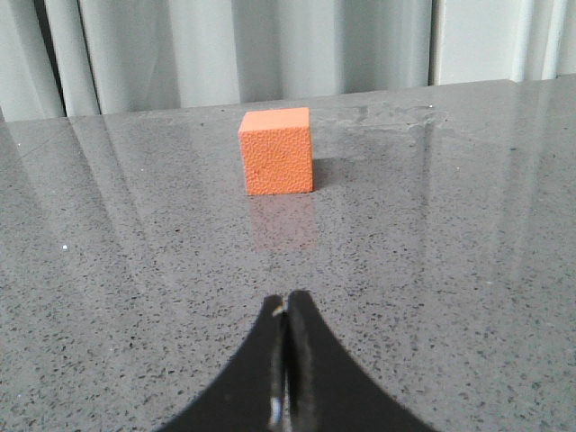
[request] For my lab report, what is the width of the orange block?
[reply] ~58 mm
